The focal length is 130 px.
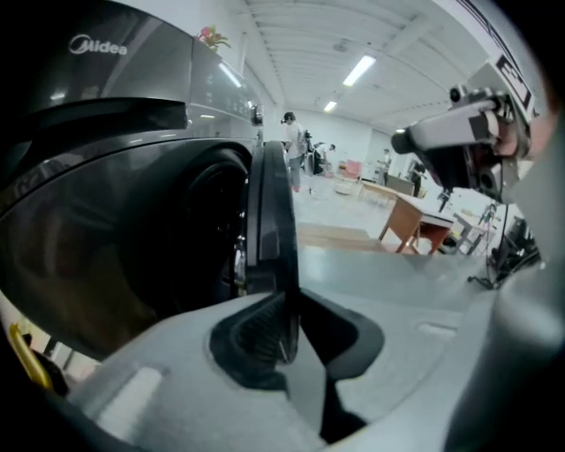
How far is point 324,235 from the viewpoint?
1402mm

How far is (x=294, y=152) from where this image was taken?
2206 millimetres

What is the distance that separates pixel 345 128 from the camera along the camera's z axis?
3.836 m

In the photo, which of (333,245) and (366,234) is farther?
(366,234)

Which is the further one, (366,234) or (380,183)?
(380,183)

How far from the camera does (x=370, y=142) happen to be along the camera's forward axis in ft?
12.858

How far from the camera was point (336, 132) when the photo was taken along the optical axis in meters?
3.930

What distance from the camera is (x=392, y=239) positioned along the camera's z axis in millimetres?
1486

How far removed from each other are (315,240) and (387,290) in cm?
75.8

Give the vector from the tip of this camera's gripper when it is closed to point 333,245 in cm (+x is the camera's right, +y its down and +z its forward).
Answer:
(44.2, 15.8, 112.4)

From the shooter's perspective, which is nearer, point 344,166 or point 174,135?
point 174,135

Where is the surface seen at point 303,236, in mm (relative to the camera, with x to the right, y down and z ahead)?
(171, 124, 1348)

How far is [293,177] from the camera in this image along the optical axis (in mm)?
2453

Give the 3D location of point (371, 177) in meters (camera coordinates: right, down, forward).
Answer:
(3.054, -1.672, 4.190)

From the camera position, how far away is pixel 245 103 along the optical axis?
0.219 meters

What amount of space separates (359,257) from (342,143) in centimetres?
457.2

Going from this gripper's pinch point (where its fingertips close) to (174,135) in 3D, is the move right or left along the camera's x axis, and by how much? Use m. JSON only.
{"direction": "left", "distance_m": 0.121}

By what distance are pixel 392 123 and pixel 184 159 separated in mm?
5906

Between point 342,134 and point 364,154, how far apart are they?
3.512 feet

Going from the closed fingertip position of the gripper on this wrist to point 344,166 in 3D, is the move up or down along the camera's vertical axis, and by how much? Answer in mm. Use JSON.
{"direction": "up", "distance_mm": 2115}

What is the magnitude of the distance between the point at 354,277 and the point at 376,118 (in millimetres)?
5365

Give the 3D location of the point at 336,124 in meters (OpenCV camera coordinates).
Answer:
(1.737, -3.475, 3.805)

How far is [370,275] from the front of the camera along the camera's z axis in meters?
0.843

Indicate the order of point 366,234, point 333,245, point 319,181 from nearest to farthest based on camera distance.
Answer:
1. point 333,245
2. point 366,234
3. point 319,181

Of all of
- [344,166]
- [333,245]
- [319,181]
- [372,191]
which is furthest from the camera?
[344,166]

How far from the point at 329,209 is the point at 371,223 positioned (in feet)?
2.434

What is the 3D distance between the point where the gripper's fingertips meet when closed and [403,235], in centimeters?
135.9
